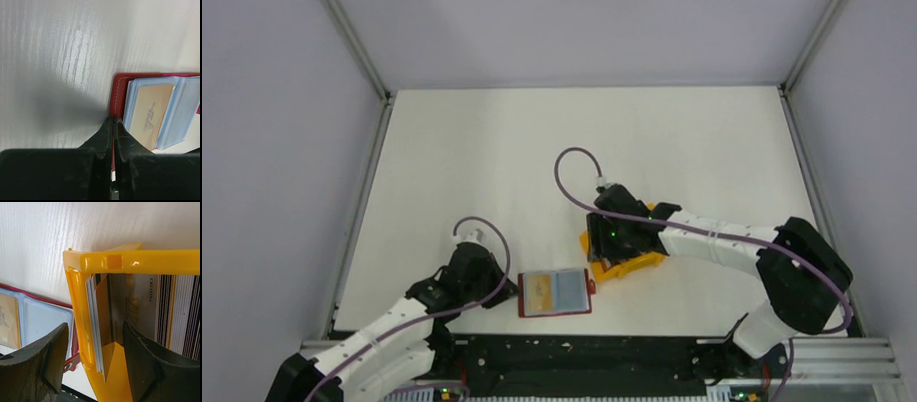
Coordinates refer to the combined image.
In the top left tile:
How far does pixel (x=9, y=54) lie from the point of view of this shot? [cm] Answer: 8.9 centimeters
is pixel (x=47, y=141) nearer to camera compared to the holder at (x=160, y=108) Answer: Yes
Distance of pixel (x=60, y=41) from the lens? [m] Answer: 0.099 meters
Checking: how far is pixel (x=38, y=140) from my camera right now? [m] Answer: 0.119 meters
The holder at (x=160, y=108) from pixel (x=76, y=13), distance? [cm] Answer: 12.1 centimeters
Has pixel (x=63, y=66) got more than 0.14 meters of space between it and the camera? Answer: No
